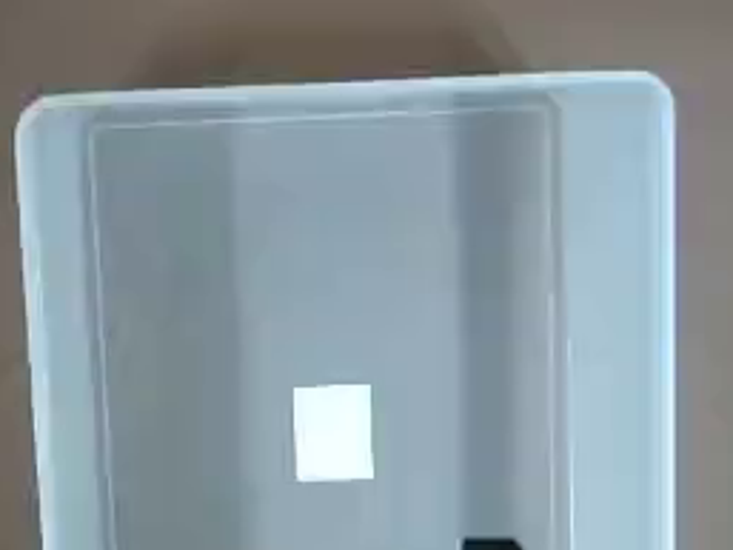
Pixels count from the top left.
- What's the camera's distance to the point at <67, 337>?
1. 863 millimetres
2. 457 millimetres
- 2. 457 millimetres
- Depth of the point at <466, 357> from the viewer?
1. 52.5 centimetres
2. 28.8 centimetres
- 1. 52.5 centimetres
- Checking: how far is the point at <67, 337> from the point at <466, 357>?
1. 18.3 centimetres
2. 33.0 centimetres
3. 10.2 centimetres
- 1. 18.3 centimetres
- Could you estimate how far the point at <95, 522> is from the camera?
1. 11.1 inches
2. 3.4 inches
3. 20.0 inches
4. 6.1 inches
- 3. 20.0 inches
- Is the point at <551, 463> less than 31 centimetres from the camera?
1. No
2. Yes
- 1. No
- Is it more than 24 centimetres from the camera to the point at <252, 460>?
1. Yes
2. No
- 1. Yes
